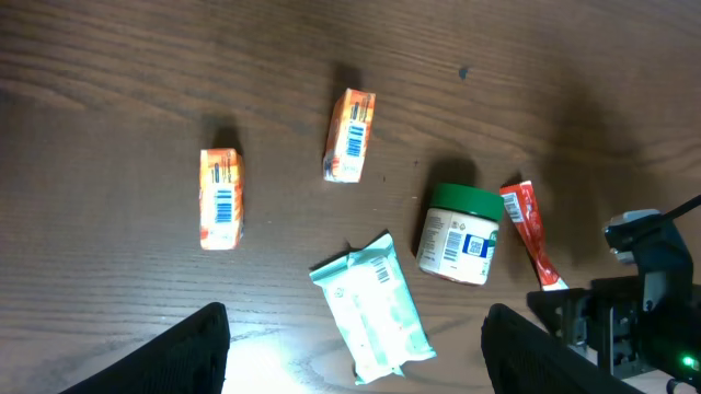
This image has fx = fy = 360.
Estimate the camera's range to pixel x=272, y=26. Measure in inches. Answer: Looks like 12.5in.
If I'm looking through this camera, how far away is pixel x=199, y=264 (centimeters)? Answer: Somewhere near 30.6cm.
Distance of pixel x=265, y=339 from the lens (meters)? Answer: Pixel x=265, y=339 sits about 0.324m away.
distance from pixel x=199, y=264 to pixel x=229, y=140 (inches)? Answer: It comes to 4.3in.
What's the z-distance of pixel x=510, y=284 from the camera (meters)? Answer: Around 0.402m.
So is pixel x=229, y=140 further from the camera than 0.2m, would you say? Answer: yes
